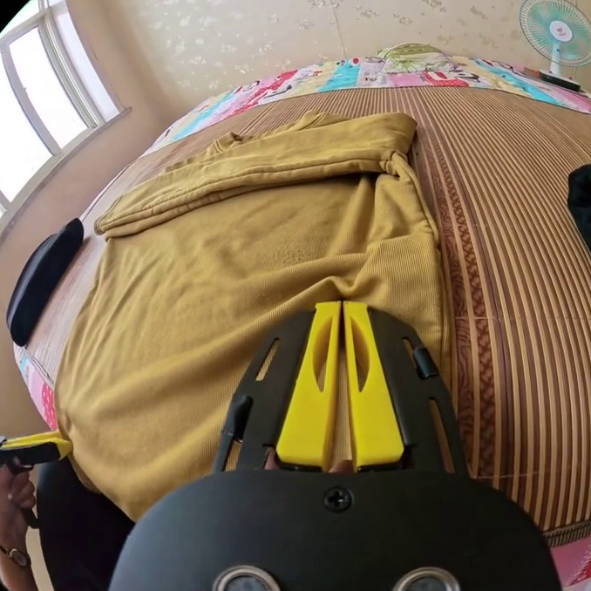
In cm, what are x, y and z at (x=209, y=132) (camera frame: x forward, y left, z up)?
(66.1, 28.4, 50.5)

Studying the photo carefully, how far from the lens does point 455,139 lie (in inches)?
10.43

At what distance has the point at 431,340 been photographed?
0.125 m

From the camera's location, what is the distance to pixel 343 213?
224 millimetres

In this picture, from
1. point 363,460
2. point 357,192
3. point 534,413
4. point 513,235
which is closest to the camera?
point 363,460

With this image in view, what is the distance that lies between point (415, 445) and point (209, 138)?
2.587ft

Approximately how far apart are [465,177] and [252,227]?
24.0cm

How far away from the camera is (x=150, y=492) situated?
12.2 cm

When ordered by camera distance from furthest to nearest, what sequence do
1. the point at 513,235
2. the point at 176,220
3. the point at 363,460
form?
the point at 176,220 → the point at 513,235 → the point at 363,460

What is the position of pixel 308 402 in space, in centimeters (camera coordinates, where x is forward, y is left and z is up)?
(7.2, -0.3, -3.3)

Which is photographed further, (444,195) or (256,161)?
(256,161)

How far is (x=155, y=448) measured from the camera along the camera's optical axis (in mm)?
140

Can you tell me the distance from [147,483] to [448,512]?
0.619 feet

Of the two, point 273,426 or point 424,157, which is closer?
point 273,426

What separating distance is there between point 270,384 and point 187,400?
111 millimetres

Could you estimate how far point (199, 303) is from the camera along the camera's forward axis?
20.6cm

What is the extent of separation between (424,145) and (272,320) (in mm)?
316

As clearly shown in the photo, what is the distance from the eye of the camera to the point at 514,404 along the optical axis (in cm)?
9.3

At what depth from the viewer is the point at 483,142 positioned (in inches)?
9.62

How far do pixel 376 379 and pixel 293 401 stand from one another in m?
0.029

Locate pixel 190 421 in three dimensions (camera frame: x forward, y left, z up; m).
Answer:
(0.145, 0.074, -0.082)

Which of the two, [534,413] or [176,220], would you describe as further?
[176,220]

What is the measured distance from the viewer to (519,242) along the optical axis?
0.147 m
